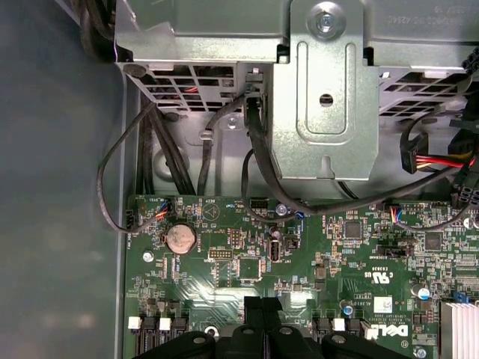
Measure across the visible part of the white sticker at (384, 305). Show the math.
Real span ≈ 1.4 cm
Edges: (373, 305), (392, 305)
Span in the image = 392 − 373 = 19 px
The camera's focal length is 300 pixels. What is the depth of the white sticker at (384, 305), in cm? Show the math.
Depth = focal length × real span / span in the image = 300 × 1.4 / 19 = 22.1 cm
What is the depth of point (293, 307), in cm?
21.0
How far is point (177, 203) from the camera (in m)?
0.21
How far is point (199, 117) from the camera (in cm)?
23.1
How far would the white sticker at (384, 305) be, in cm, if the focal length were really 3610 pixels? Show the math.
Depth = focal length × real span / span in the image = 3610 × 1.4 / 19 = 266.0 cm
